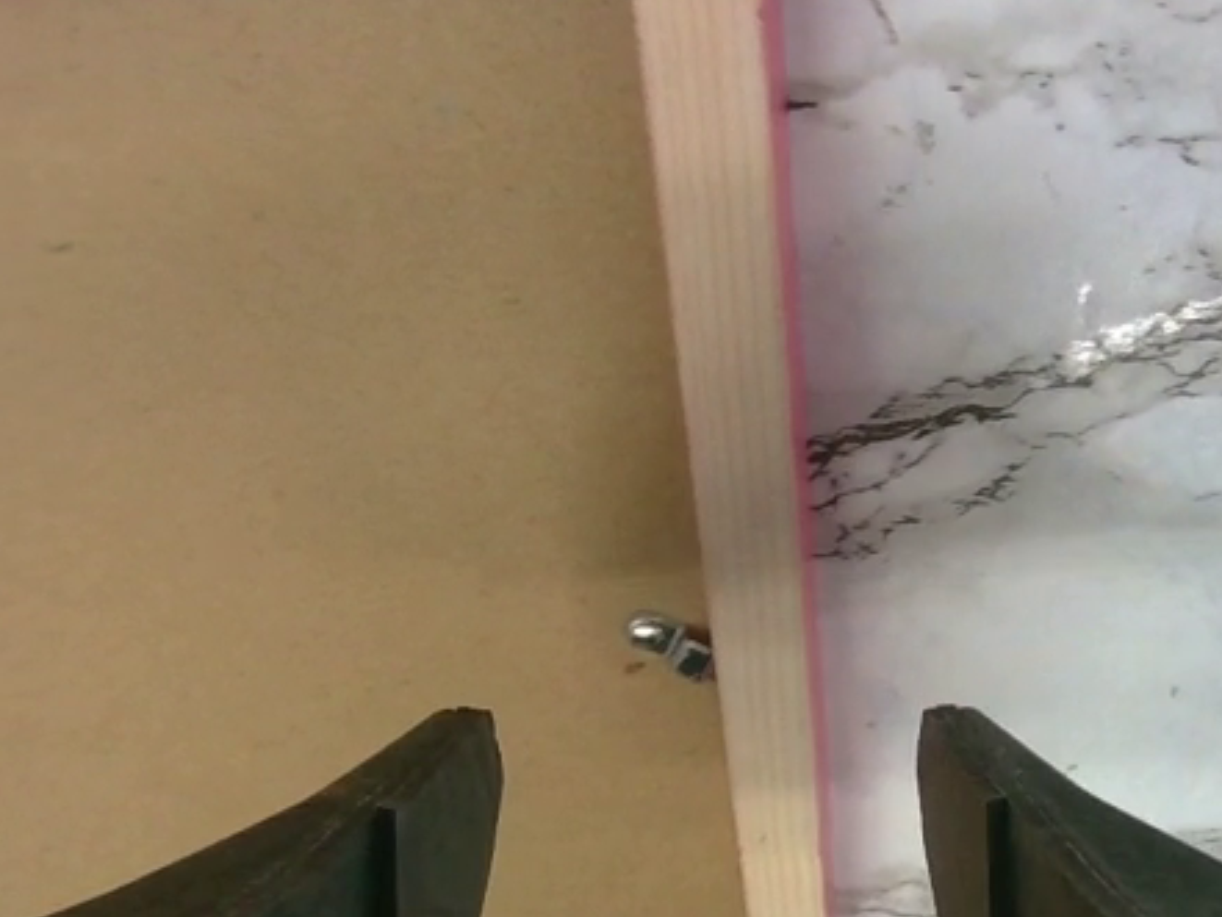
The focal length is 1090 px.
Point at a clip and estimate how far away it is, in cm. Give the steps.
Pixel: (663, 641)
Endpoints: (628, 626), (714, 663)
Size in pixels = sqrt((714 - 628)^2 + (663 - 626)^2) = 94 px
Physical size ≈ 1.6 cm
Distance from the camera = focal length * physical size / size in pixels = 1090 * 1.6 / 94 = 18.6 cm
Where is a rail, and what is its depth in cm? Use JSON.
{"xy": [721, 278], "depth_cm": 14.8}
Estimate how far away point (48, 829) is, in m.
0.231
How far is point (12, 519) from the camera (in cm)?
18.6
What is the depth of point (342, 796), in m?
0.108
